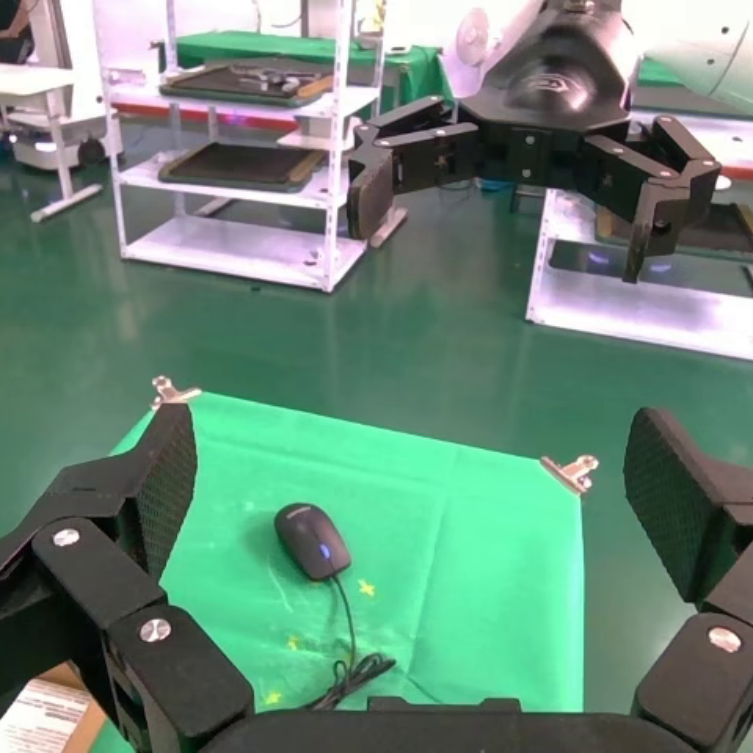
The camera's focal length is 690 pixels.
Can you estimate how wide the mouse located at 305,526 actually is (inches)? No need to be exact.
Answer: Around 2 in.
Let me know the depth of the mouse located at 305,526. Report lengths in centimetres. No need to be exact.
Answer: Around 72 cm.
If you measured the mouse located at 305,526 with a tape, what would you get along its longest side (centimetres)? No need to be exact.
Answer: Around 9 cm.
